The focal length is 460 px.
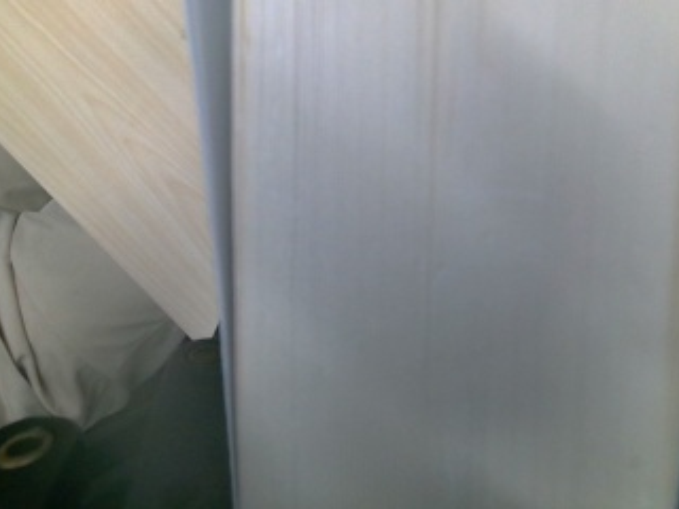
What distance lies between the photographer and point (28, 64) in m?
0.318

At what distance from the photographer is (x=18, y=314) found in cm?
39.3

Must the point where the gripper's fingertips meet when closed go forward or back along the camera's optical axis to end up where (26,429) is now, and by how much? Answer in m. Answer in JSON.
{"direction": "back", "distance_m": 0.055}

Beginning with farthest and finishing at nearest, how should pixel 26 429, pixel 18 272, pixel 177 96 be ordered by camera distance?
pixel 18 272 → pixel 177 96 → pixel 26 429

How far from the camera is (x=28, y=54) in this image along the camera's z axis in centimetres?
31.7

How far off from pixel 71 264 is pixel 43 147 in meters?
0.115

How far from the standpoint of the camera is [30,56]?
31.7 cm

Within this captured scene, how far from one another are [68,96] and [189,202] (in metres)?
0.115

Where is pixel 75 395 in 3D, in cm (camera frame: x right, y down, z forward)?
(-24.0, 12.8, 40.8)

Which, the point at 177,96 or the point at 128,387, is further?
the point at 128,387

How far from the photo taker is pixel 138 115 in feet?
1.027

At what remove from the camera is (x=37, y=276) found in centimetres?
39.7

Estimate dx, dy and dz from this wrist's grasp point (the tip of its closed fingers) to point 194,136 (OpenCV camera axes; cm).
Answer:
(-10.4, -8.7, 19.9)

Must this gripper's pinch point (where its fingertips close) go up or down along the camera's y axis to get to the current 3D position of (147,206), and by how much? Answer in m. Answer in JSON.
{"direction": "up", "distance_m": 0.040}

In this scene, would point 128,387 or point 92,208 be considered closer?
point 92,208

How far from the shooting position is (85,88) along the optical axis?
315 mm

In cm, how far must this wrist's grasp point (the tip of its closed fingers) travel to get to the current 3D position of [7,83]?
34.6

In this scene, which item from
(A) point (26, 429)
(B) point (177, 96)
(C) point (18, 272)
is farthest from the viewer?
(C) point (18, 272)

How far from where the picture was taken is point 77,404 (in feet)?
1.347

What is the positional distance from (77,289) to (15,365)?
0.278 feet

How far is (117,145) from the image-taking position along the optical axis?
0.317m

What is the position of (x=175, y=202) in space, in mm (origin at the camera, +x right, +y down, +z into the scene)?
(-115, -36, 318)

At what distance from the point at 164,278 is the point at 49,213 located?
186 mm

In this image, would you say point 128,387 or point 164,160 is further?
point 128,387

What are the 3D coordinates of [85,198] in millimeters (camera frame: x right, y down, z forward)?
(-183, -41, 324)

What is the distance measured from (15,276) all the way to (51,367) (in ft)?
0.287

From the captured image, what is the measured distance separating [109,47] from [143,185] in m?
0.097
